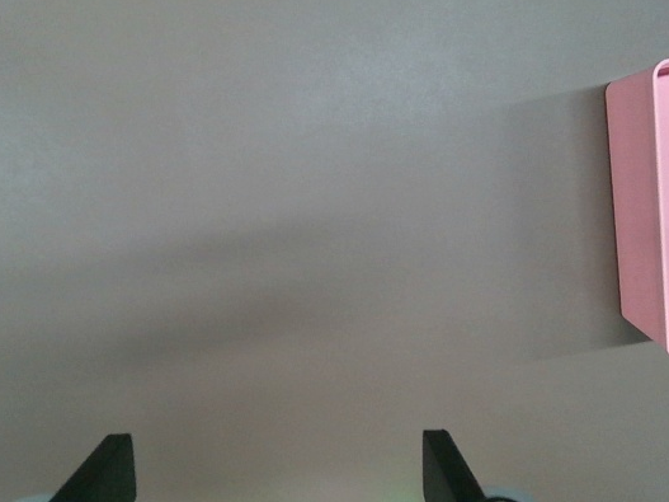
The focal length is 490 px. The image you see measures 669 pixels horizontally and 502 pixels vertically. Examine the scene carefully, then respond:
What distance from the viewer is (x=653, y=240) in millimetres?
548

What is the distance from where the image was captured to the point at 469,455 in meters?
0.689

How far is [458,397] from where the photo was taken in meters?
0.671

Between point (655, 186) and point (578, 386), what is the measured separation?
29.0 centimetres

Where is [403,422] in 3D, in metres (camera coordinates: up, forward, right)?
(-0.236, 0.676, 0.094)

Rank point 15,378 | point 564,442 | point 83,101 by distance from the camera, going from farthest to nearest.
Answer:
point 564,442 → point 15,378 → point 83,101

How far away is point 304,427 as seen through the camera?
67.3cm

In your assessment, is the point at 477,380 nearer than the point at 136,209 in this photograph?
No

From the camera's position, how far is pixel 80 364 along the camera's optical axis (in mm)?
642

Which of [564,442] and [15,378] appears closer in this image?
[15,378]

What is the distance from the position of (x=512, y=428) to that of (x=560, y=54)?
1.594 ft

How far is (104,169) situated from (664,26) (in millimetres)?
681

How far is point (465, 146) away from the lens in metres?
0.604

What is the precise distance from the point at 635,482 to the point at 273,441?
0.517m

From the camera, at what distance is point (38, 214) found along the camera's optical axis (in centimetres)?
60.1

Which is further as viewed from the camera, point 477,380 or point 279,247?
point 477,380

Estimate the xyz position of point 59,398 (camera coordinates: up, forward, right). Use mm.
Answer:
(-203, 651, -379)

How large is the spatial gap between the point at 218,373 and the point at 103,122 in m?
0.350

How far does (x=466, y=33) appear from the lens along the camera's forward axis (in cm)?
57.8

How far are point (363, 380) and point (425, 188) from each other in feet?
0.873

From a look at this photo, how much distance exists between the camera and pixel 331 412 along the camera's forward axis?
67.0 cm

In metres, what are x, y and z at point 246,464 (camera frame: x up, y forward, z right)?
(-0.302, 0.682, -0.124)

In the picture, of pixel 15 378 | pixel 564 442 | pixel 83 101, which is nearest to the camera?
pixel 83 101
